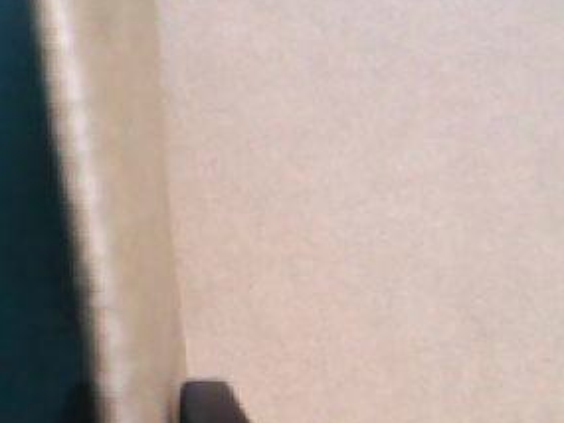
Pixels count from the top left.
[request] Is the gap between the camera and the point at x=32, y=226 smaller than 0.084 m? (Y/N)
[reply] N
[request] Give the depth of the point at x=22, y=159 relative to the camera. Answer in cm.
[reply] 17.7 cm
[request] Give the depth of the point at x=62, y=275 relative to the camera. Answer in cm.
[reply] 18.5 cm
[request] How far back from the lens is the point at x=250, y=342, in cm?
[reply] 18.7 cm
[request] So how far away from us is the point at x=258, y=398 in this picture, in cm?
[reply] 19.1 cm
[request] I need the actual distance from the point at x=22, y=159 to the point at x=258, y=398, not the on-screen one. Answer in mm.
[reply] 64 mm
